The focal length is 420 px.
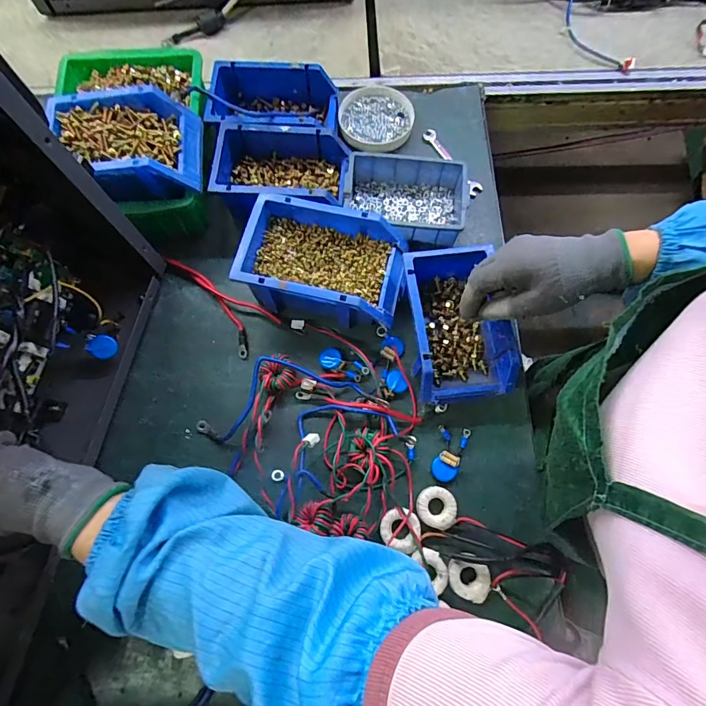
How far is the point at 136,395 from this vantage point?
489 mm

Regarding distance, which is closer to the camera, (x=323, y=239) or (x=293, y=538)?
(x=293, y=538)

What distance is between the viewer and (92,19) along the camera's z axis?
0.668m

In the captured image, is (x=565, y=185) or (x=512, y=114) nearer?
(x=512, y=114)

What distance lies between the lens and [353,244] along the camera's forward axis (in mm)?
493

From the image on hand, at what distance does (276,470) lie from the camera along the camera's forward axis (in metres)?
0.463

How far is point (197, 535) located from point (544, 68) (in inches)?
30.99

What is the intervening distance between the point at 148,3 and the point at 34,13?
0.176m

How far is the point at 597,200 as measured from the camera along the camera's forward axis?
1.305 meters

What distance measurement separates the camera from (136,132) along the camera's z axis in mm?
462

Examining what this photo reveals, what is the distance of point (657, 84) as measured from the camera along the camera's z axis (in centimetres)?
64.3

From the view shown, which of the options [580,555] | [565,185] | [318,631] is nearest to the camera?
[318,631]

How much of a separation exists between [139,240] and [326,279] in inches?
8.23

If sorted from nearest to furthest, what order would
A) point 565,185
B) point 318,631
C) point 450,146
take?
point 318,631, point 450,146, point 565,185

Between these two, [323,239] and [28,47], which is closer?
[323,239]

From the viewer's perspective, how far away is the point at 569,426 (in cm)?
27.2

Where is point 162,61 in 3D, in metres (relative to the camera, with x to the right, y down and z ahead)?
(-0.247, -0.378, 0.542)

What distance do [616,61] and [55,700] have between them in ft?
3.516

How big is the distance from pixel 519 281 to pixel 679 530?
240 millimetres

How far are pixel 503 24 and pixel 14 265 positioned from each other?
2.510 feet

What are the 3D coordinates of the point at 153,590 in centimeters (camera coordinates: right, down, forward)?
(-12.6, 15.0, 26.4)

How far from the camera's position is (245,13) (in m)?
0.670

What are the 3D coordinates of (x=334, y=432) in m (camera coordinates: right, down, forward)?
(-0.021, 0.091, 0.478)
